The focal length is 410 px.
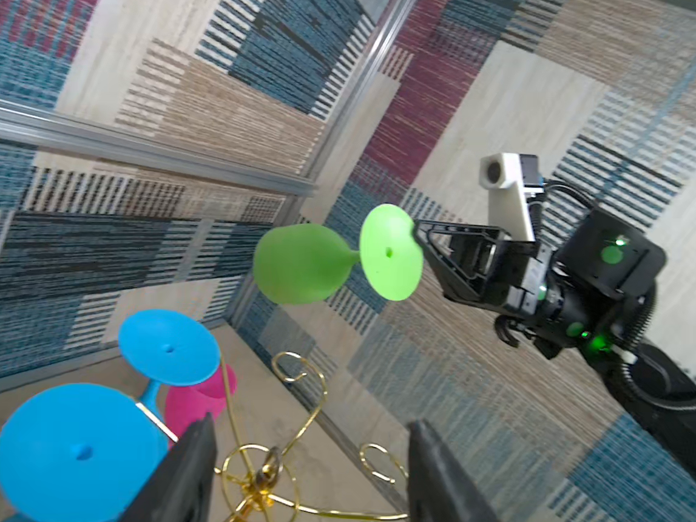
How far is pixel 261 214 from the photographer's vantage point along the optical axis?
0.906 meters

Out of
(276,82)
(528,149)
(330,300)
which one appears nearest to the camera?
(276,82)

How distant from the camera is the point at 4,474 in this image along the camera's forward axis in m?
0.177

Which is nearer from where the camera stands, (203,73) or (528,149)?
(203,73)

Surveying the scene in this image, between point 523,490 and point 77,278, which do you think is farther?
point 523,490

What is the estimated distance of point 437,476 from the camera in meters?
0.085

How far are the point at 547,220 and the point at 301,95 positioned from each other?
1.626 feet

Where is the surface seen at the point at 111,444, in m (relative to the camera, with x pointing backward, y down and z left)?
(-0.220, 0.091, 0.128)

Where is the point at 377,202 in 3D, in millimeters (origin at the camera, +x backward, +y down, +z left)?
(-884, -123, -58)

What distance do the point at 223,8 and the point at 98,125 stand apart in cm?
22.1

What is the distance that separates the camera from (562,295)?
41.1 centimetres

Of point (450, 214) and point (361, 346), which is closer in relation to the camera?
point (450, 214)

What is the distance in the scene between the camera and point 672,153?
2.205 ft

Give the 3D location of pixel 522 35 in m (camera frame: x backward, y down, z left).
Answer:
(-0.742, -0.390, -0.318)

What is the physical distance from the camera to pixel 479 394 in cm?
82.6

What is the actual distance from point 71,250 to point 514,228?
22.96 inches

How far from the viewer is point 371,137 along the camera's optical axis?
34.70 inches

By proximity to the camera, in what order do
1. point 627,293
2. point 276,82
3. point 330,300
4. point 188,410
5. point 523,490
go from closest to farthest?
point 627,293 → point 188,410 → point 276,82 → point 523,490 → point 330,300

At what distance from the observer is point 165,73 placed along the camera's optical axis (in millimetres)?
502

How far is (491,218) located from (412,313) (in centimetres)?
46.8

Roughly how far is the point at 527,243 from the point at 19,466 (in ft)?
1.249

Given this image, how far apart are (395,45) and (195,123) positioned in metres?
0.484

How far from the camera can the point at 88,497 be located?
193 millimetres
